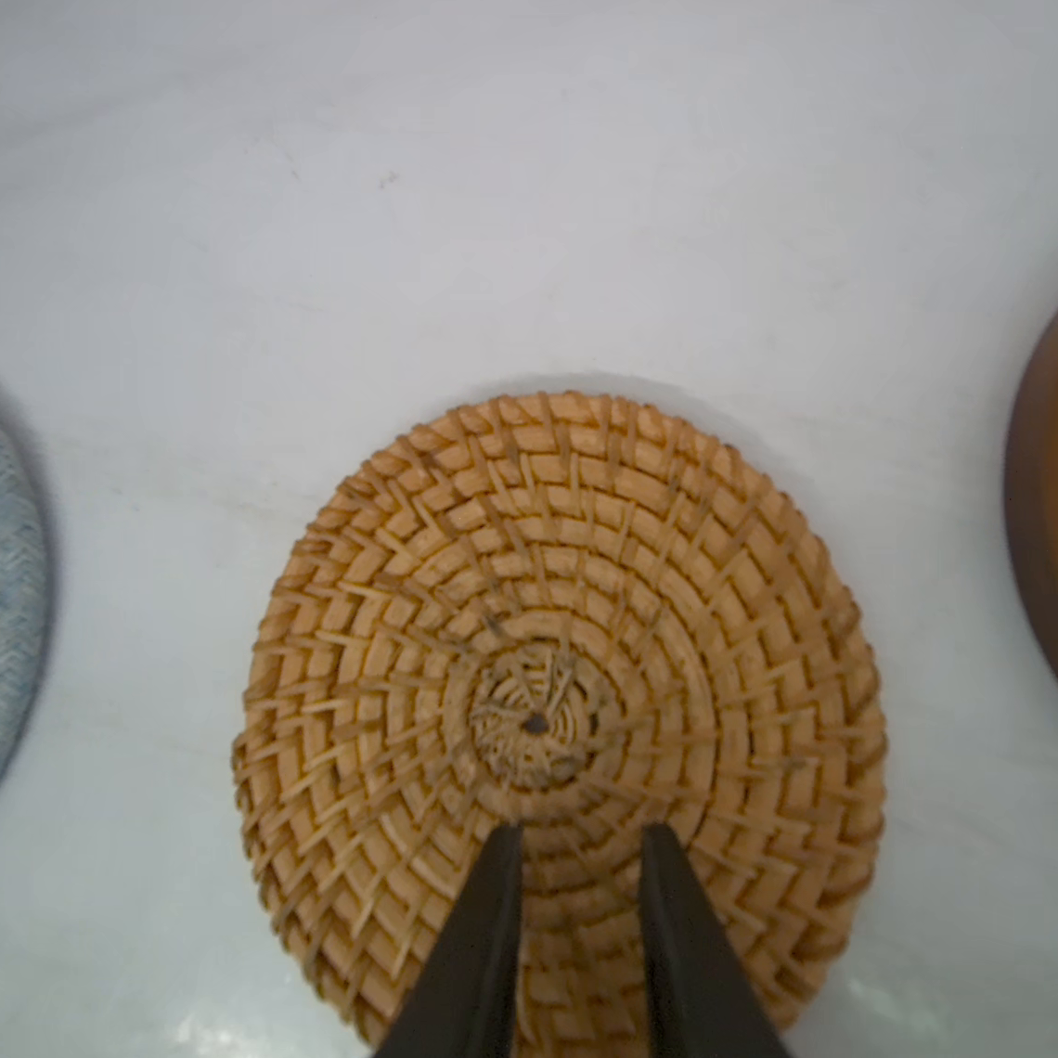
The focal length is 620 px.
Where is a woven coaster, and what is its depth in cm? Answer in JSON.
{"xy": [557, 585], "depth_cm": 10.1}
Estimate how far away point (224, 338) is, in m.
0.12
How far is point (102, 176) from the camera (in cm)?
13.5
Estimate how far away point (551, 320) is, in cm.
11.6
